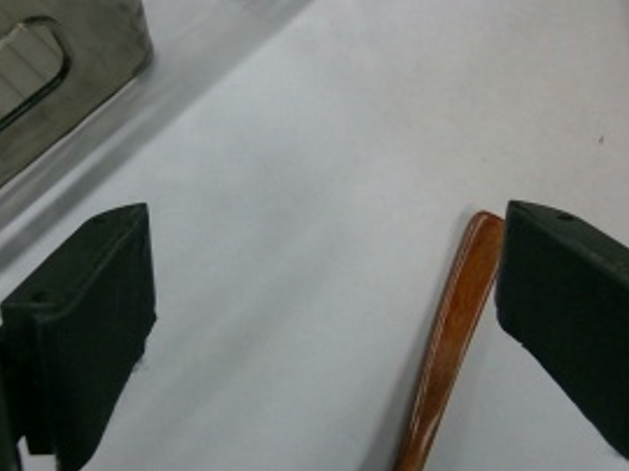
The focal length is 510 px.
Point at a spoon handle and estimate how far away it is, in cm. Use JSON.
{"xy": [476, 259], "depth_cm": 18.6}
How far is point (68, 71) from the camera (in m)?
0.159
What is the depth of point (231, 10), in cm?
21.0
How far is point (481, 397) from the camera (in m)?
0.177
